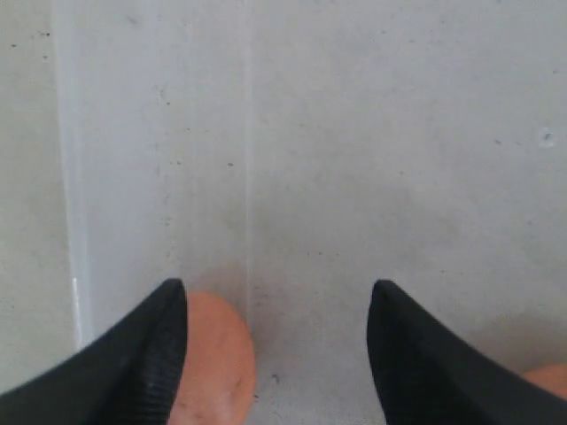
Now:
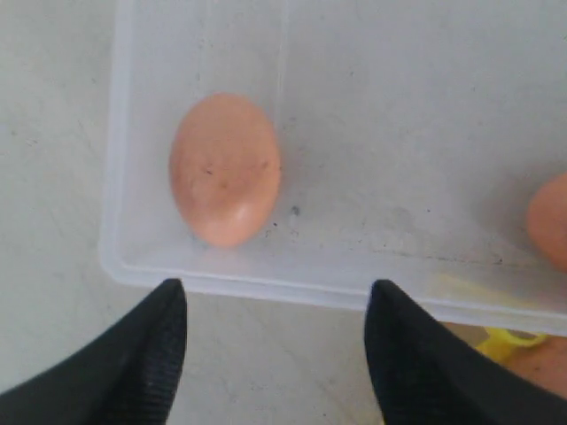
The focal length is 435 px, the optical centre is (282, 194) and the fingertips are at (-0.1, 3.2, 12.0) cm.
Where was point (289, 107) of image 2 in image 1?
[260, 285]
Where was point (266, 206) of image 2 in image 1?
[242, 416]
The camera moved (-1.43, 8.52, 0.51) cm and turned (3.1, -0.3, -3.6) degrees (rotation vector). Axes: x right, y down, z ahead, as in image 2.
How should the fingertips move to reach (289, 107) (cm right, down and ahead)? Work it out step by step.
Same point in image 1: (260, 285)
Lens distortion: small
Corrected for the turn = (260, 285) rotated by (-3.1, 0.3, 3.6) degrees = (256, 308)
Parallax in y = 308 − 107 = 201 px
Pixels from centre = 308 − 194 = 114 px
Depth = (focal length × move down − pixels from centre × move ahead) ÷ parallax = (435 × 8.52 − 114 × 0.51) ÷ 201 = (3706.2 − 58.14) ÷ 201 = 3648.06 ÷ 201 = 18.1 cm
Right of the camera = (x − centre x) × depth ÷ focal length = (289 − 282) × 18.1 ÷ 435 = 0.3 cm
Down from the camera = (y − centre y) × depth ÷ focal length = (107 − 194) × 18.1 ÷ 435 = -3.6 cm
From the fingertips = (right, down, depth) − fingertips = (0.3, -3.6, 18.1) − (-0.1, 3.2, 12.0) = (0.4, -6.8, 6.1) cm
If I closed now, would that point be between the fingertips? no
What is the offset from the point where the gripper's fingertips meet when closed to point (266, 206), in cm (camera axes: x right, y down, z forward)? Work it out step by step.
Same point in image 1: (242, 416)
Lens distortion: small
Corrected for the turn = (242, 416) rotated by (-3.1, 0.3, 3.6) degrees = (228, 443)
Parallax in y = 443 − 206 = 237 px
Pixels from centre = 443 − 194 = 249 px
Depth = (focal length × move down − pixels from centre × move ahead) ÷ parallax = (435 × 8.52 − 249 × 0.51) ÷ 237 = (3706.2 − 126.99) ÷ 237 = 3579.21 ÷ 237 = 15.1 cm
Right of the camera = (x − centre x) × depth ÷ focal length = (266 − 282) × 15.1 ÷ 435 = -0.6 cm
Down from the camera = (y − centre y) × depth ÷ focal length = (206 − 194) × 15.1 ÷ 435 = 0.4 cm
From the fingertips = (right, down, depth) − fingertips = (-0.6, 0.4, 15.1) − (-0.1, 3.2, 12.0) = (-0.5, -2.8, 3.1) cm
If I closed now, would that point be between the fingertips? no
